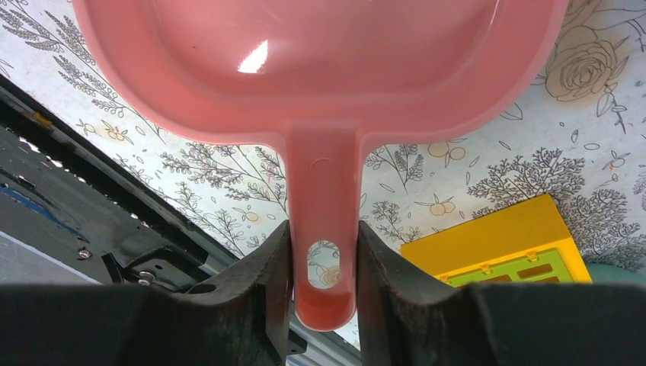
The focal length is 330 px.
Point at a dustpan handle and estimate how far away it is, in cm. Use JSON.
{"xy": [324, 159], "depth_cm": 11.1}
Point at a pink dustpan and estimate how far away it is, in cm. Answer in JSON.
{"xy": [321, 79], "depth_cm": 12.9}
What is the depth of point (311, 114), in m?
0.116
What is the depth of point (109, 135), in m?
0.191
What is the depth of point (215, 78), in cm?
12.6
